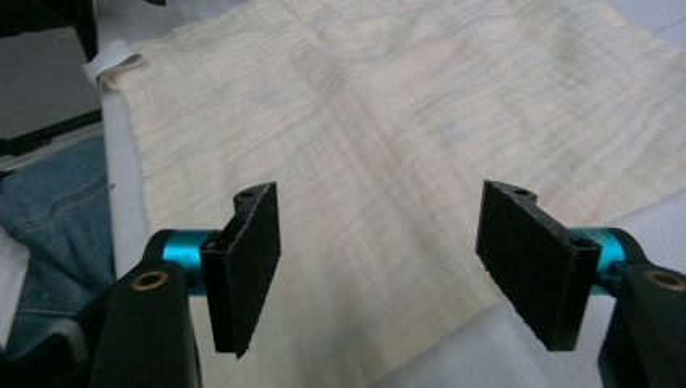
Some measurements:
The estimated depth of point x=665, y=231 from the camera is 0.130 m.
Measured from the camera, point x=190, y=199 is 0.175 m away.
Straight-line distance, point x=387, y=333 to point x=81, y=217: 0.306 m.
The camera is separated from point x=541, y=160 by 0.158 m.
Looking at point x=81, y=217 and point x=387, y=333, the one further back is point x=81, y=217.
